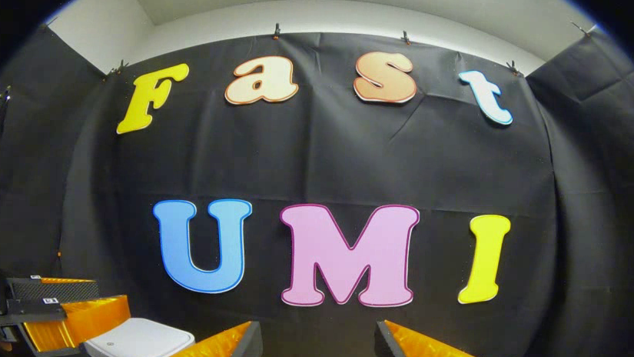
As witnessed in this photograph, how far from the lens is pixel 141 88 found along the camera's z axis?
2.563ft

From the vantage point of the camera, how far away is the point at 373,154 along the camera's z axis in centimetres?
67.0

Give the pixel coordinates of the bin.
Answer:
(138,342)

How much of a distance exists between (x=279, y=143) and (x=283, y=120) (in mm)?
86

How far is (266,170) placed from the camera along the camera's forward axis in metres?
0.683

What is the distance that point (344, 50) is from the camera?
0.800 m

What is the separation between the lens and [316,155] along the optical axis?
2.231ft

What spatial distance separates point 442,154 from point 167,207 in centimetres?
84.0

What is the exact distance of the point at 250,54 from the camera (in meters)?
0.802

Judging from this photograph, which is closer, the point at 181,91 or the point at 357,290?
the point at 357,290

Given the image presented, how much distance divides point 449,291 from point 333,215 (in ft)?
1.357

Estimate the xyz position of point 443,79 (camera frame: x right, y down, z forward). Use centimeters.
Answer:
(44.4, -42.2, 73.4)

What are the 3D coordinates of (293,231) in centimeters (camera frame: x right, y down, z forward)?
(-6.2, 15.7, 62.6)

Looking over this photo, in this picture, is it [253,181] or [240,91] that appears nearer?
[253,181]

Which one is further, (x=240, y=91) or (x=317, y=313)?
(x=240, y=91)

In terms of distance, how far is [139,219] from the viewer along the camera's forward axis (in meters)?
0.659

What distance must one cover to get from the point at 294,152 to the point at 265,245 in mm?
300

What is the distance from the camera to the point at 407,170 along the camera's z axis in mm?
648
